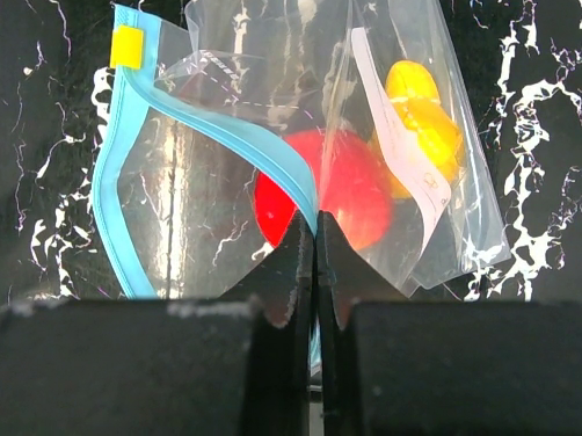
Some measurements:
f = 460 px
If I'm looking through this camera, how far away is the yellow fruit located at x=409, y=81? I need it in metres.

0.30

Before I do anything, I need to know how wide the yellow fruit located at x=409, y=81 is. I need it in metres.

0.03

